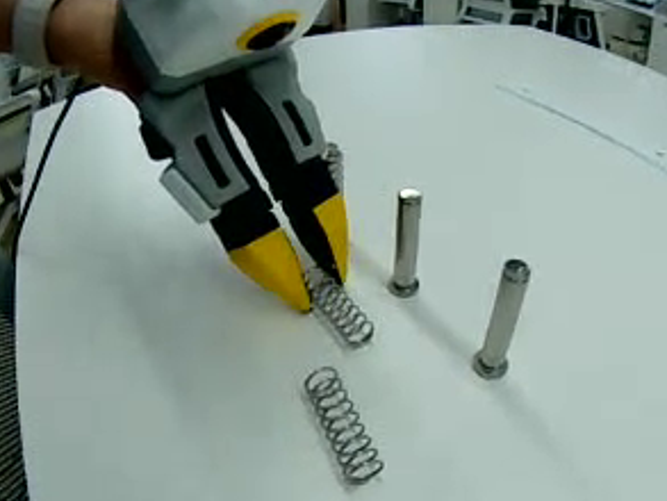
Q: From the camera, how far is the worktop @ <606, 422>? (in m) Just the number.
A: 0.188
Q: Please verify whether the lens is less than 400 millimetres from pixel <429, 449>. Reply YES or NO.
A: YES
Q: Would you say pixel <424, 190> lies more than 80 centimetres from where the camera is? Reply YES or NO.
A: NO
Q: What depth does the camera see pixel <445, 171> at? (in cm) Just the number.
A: 38.6
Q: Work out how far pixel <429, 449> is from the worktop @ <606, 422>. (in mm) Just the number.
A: 89
